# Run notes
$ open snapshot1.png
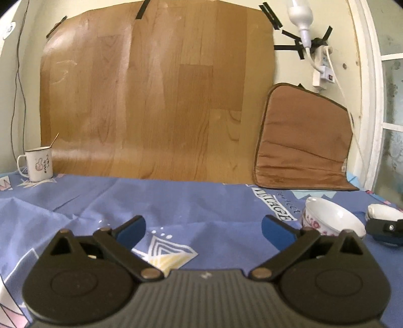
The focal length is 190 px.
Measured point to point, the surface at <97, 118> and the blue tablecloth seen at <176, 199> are 35.2 cm apart.
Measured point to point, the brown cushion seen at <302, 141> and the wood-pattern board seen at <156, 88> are 44.2 cm apart.
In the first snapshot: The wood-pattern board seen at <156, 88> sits 45.5 cm from the camera.
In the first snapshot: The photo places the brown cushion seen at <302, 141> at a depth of 50.2 cm.
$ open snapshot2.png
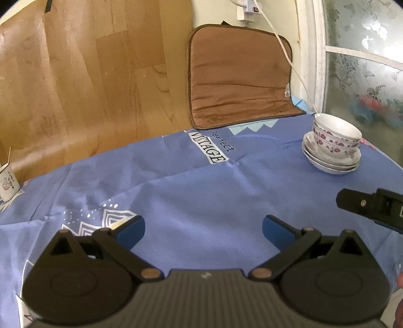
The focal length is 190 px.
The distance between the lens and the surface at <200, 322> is 3.7 cm.
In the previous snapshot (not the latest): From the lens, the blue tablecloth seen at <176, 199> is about 34.2 cm away.
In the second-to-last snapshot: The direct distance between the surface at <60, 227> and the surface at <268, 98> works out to 54.6 cm.
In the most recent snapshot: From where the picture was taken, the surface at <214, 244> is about 19.3 cm away.
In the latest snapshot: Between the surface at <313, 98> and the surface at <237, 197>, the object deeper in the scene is the surface at <313, 98>.
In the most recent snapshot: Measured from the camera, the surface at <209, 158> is 33.6 cm away.
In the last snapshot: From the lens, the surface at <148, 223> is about 22.3 cm away.
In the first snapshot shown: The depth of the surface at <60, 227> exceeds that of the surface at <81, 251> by 13.3 cm.
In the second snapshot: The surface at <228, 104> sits 53.4 cm from the camera.
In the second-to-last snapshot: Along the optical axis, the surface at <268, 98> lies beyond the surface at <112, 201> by 17.2 cm.
